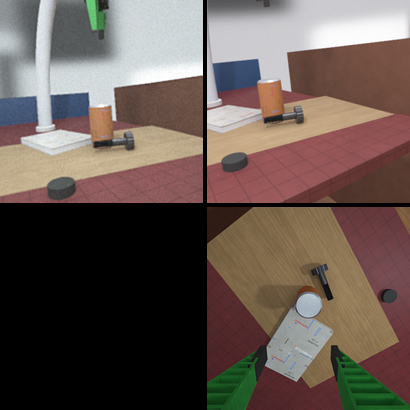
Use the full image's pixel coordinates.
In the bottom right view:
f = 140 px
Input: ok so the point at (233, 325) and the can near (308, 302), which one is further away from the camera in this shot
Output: point at (233, 325)
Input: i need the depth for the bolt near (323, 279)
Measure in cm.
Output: 40.6
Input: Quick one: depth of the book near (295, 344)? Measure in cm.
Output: 47.9
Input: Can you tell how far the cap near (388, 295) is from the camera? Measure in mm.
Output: 443
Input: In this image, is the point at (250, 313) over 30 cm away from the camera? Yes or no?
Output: Yes
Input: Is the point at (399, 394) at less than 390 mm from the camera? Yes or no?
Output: No
